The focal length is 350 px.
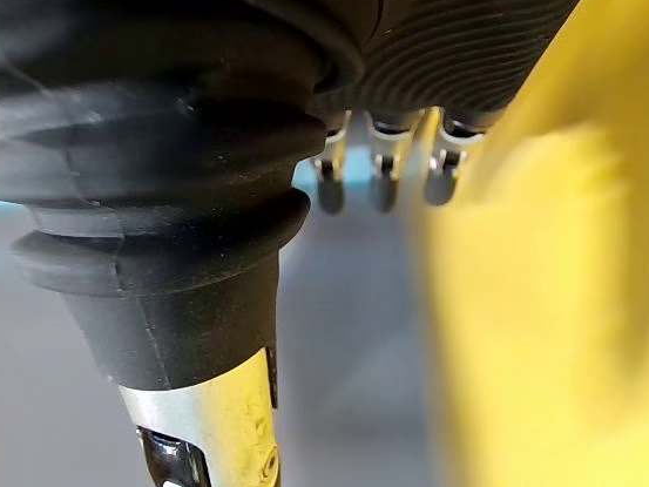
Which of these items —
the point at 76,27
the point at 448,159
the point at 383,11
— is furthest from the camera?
the point at 448,159

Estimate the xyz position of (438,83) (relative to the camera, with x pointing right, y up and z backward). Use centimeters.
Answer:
(2.8, 3.9, -8.8)

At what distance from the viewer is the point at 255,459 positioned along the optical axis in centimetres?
8.8

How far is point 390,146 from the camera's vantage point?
0.15 metres

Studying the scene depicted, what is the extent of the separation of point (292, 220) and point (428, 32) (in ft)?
0.15

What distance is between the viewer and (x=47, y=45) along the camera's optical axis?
39mm

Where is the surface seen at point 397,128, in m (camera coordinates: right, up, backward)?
(0.028, 0.045, -0.138)

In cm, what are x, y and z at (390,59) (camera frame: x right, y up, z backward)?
(1.4, 4.0, -7.7)

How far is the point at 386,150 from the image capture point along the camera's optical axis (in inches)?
6.02

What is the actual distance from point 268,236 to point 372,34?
4.2 centimetres

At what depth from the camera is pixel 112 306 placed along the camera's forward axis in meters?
0.06

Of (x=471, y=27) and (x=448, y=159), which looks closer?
(x=471, y=27)

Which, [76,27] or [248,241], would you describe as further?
[248,241]

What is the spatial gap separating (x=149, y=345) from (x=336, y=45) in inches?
2.45

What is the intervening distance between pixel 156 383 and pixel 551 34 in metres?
0.11

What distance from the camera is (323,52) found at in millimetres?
59

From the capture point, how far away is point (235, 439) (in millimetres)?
83

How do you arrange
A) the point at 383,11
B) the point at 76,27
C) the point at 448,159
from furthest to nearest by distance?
the point at 448,159 → the point at 383,11 → the point at 76,27

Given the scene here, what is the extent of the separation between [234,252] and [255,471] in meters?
0.06

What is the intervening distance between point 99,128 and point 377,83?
0.201 ft

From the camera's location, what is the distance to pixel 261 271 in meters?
0.07

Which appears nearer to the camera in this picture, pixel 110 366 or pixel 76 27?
pixel 76 27

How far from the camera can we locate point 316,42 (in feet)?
0.18
